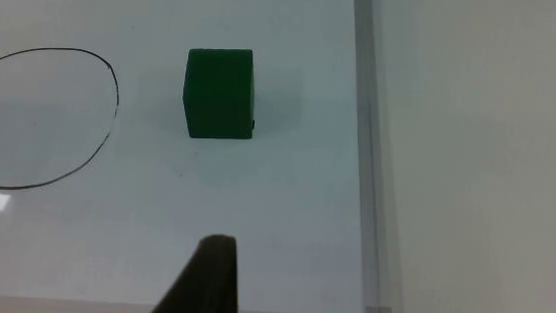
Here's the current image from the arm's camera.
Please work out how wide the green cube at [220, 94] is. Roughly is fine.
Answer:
about 5 cm
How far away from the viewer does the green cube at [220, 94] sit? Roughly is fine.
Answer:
about 43 cm
